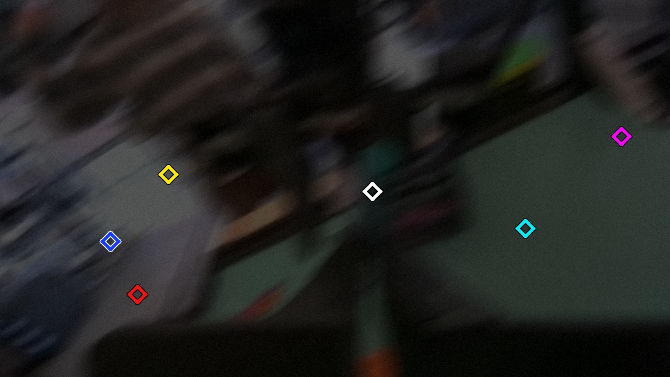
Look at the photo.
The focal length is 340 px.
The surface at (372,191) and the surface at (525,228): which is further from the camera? The surface at (525,228)
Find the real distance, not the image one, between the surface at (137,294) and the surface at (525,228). 2.65 metres
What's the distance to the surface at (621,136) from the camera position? 0.44 metres
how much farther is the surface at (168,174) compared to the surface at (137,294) 1.24 metres
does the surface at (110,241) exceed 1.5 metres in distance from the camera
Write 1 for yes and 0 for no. 1
